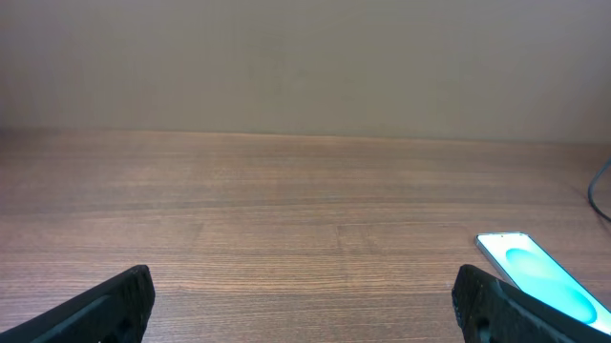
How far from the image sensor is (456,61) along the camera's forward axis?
0.57 m

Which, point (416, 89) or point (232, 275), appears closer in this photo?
point (232, 275)

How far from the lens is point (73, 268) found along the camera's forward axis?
30.1 cm

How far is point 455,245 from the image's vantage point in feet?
1.21

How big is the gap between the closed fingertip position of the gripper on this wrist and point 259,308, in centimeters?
20.7

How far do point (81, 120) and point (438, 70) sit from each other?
0.69m

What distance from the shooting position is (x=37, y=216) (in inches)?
14.32

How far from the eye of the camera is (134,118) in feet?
1.94

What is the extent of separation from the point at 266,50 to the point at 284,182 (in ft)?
0.81

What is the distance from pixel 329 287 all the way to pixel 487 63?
0.53 metres

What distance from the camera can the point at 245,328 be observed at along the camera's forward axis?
0.852 feet

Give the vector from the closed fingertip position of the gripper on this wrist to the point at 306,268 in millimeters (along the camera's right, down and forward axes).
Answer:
(2, 66, 227)

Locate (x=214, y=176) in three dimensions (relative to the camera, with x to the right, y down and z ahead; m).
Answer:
(-0.139, 0.007, 0.467)

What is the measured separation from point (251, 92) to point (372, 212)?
0.33 m

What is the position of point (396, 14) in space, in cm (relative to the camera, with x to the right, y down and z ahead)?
(15.5, -27.1, 52.8)

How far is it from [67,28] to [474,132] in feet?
2.57

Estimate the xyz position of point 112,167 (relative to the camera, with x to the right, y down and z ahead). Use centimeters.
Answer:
(-29.9, -0.8, 47.3)

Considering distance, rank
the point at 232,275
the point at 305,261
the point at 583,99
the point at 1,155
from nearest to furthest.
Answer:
the point at 232,275, the point at 305,261, the point at 1,155, the point at 583,99

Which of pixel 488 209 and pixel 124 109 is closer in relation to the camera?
pixel 488 209

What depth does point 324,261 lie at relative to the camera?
332mm

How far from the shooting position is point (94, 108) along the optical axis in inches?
22.62

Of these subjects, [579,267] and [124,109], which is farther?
[124,109]

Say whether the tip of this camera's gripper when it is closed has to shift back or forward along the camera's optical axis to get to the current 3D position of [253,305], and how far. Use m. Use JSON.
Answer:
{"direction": "forward", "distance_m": 0.184}

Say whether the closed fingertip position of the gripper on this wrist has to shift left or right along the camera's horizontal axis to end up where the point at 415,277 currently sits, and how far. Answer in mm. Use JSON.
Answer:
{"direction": "right", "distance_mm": 114}

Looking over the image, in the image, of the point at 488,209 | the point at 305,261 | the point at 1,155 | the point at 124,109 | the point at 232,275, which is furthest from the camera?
the point at 124,109

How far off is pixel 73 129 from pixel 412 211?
62.4 centimetres

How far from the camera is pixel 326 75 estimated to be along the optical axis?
0.57 metres
